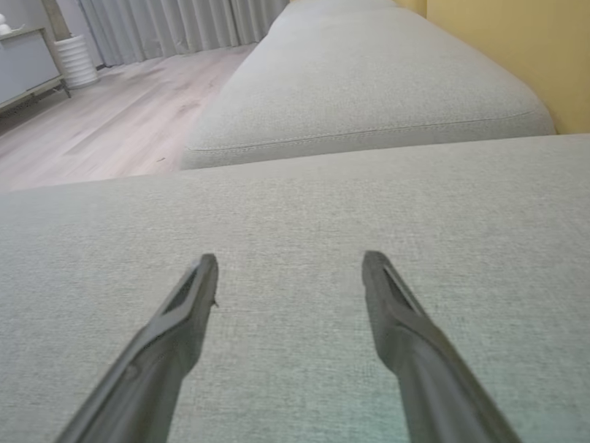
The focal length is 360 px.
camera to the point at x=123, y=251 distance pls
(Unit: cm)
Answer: 25.5 cm
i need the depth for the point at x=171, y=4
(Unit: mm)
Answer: 3234 mm
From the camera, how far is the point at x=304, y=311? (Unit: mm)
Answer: 187 mm
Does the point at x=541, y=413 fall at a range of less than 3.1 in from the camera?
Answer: no
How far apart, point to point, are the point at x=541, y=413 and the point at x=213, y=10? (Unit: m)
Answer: 3.756 m
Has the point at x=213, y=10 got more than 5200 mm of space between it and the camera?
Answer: no
